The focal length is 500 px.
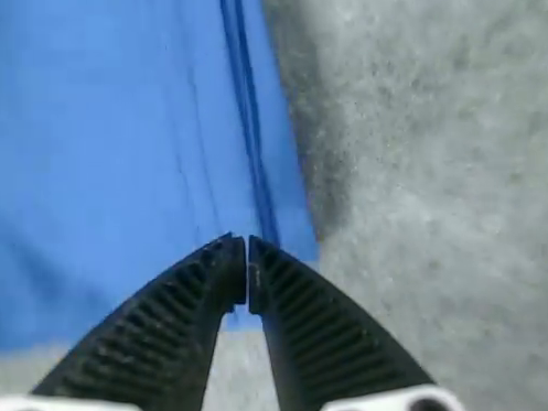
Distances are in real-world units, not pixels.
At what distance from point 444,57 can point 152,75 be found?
0.092 m

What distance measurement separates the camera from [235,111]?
0.507 feet

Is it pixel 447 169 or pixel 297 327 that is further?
pixel 447 169

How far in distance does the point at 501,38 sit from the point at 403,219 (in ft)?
0.212

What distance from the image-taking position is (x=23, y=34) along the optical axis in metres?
0.157

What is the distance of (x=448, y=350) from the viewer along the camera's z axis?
0.600 ft

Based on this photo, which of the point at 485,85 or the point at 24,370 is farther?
the point at 24,370

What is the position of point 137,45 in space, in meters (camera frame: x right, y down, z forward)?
(-0.043, -0.050, 0.157)

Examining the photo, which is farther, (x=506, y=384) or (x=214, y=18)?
(x=506, y=384)

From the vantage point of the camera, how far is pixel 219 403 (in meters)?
0.191

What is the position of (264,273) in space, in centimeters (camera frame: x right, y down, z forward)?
(-0.2, 1.6, 11.8)

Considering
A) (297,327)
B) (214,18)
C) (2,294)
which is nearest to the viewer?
(297,327)

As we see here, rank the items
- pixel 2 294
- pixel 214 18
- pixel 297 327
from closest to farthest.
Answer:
pixel 297 327 → pixel 214 18 → pixel 2 294

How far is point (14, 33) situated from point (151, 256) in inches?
3.28

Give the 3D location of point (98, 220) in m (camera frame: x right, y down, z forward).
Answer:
(-0.058, 0.005, 0.168)

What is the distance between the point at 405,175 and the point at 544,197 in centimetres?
4.6

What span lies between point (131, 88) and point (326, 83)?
0.063 meters

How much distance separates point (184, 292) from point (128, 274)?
70 millimetres

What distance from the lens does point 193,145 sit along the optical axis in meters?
0.160

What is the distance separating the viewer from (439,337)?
181mm

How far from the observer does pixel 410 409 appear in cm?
7.9

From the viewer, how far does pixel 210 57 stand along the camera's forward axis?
15.2cm

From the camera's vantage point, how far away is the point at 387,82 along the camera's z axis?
15.8 centimetres
